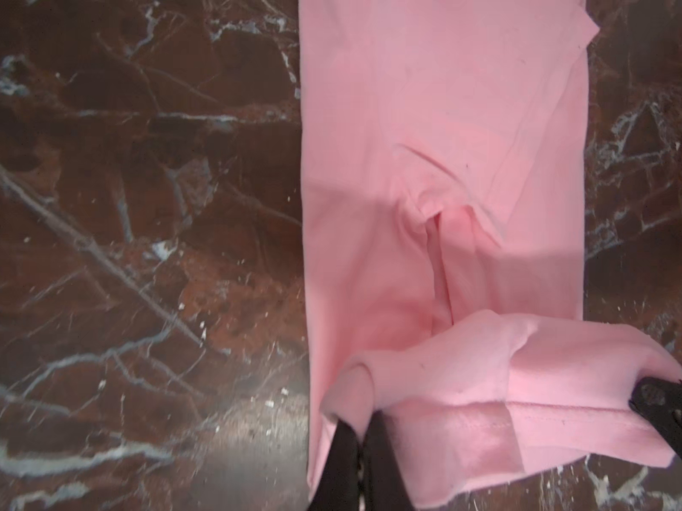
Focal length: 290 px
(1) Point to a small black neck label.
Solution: Not found.
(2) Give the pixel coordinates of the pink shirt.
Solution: (x=442, y=132)
